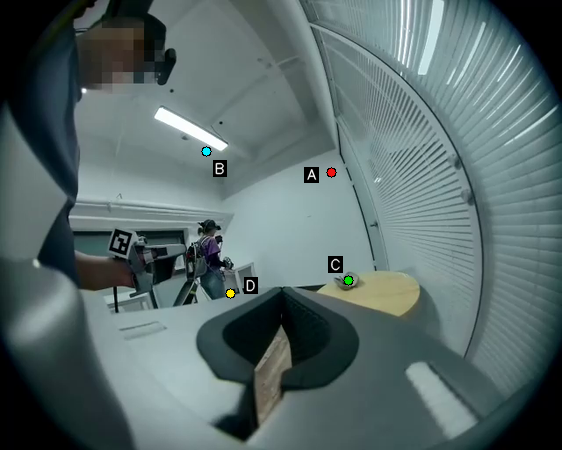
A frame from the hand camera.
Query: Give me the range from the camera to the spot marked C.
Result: 0.74 metres
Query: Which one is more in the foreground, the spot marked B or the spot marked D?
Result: the spot marked B
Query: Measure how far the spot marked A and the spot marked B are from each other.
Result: 2.62 metres
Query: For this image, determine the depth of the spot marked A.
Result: 2.17 metres
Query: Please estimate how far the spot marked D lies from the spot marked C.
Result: 3.08 metres
